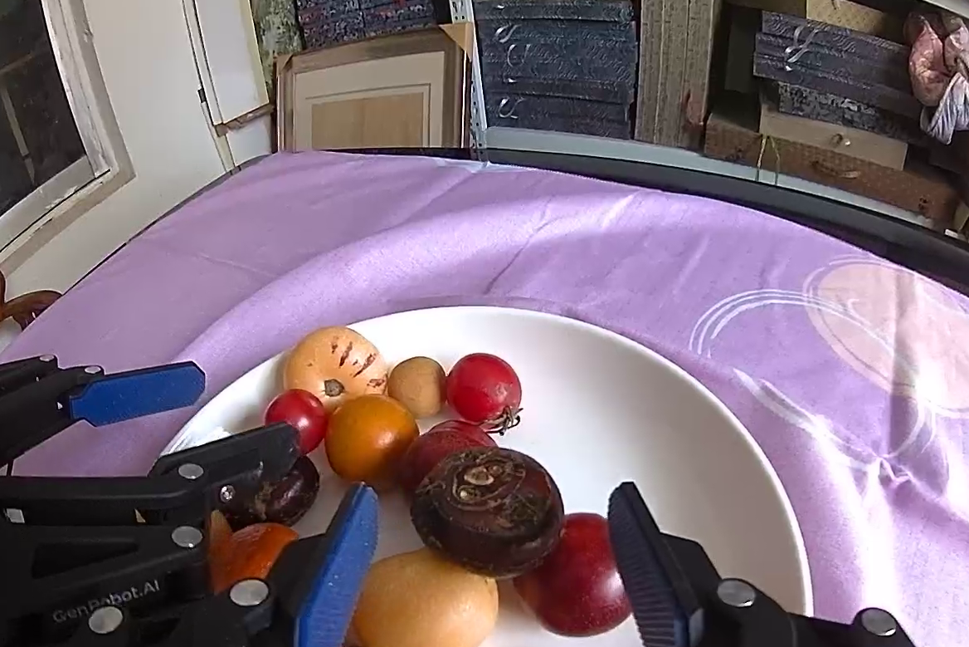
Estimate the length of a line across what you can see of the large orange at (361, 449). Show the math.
Actual span ≈ 3.7 cm
Edge pixels: (346, 480), (388, 398)
Span in pixels = √((388 − 346)² + (480 − 398)²) = 92 px
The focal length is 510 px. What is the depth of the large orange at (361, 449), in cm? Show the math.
Depth = focal length × actual span ÷ span in pixels = 510 × 3.7 ÷ 92 = 20.5 cm
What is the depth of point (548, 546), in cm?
12.8
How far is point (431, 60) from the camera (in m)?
1.048
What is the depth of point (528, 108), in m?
1.145
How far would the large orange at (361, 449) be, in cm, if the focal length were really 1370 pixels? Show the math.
Depth = focal length × actual span ÷ span in pixels = 1370 × 3.7 ÷ 92 = 55.1 cm
